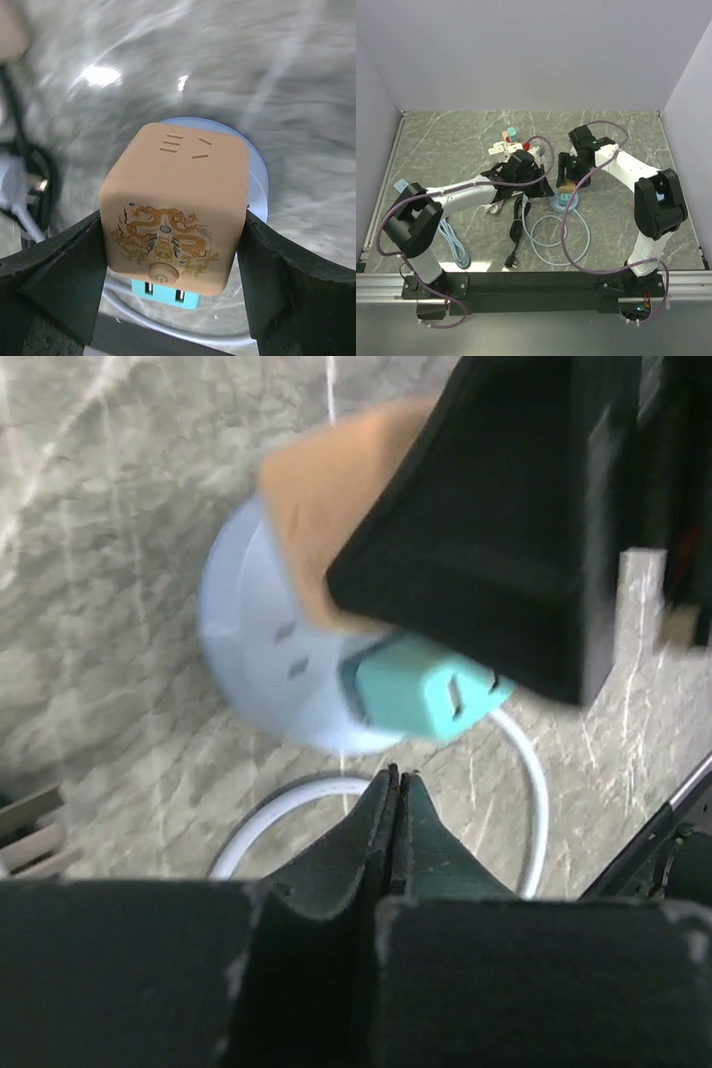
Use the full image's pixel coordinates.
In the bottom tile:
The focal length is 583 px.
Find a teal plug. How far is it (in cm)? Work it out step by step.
Location: (405, 687)
Edges: (354, 663), (480, 719)
Size in the image = √((480 − 354)² + (719 − 663)²) = 138 px
Real size ≈ 4.4 cm
Distance = focal length × real size / size in the image = 583 × 4.4 / 138 = 18.6 cm
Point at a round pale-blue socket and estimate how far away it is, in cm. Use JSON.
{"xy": [257, 653], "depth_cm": 19.0}
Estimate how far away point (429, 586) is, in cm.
13.2
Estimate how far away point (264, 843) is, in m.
0.235
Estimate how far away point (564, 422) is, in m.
0.097
